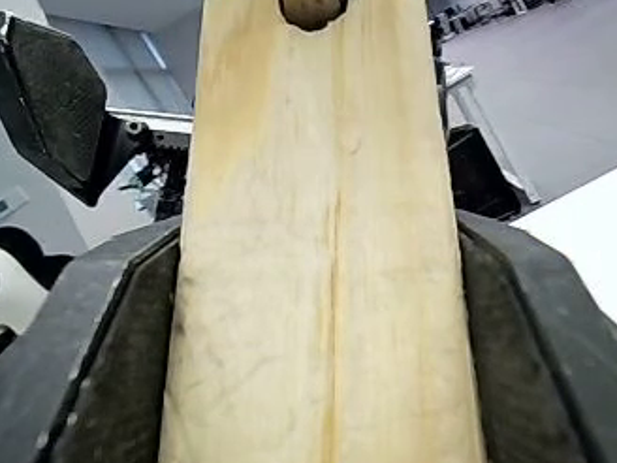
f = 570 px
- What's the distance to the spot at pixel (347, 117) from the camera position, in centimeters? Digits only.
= 8.7
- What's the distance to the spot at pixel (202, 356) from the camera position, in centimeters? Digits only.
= 7.7
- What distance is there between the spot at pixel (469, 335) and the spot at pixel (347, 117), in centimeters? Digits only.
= 3.7
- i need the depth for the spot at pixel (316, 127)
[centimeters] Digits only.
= 8.7
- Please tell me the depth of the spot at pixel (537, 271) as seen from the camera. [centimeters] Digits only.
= 6.7
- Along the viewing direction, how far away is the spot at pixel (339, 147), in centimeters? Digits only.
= 8.5
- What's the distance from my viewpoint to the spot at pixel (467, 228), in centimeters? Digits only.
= 8.0
